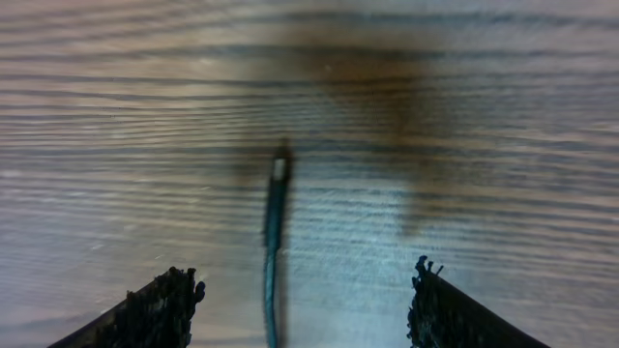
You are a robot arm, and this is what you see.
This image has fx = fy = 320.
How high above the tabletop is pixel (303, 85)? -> 0 mm
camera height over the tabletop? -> 104 mm
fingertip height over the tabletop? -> 29 mm
